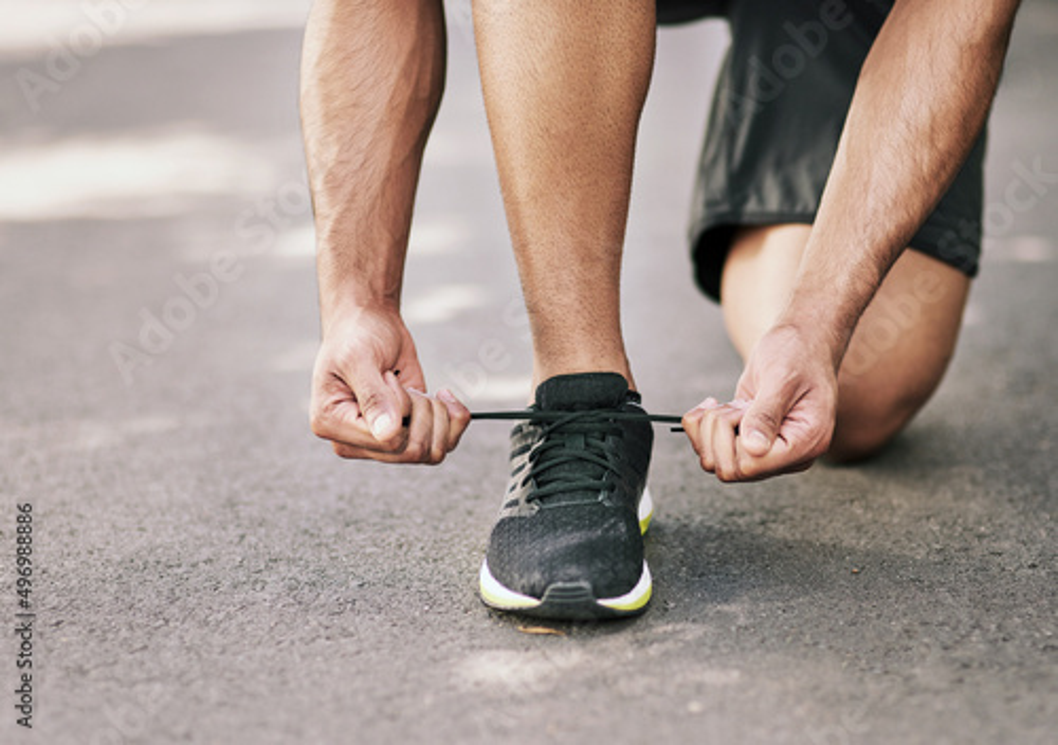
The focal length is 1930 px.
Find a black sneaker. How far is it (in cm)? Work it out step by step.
Location: (574, 504)
Edges: (555, 616), (595, 373)
Size in the image = sqrt((595 - 555)^2 + (616 - 373)^2) = 246 px
Real size ≈ 16.0 cm
Depth = focal length * real size / size in the image = 1930 * 16.0 / 246 = 125.5 cm
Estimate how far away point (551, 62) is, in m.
1.278
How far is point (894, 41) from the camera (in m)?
1.293
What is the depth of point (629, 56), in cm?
129.1
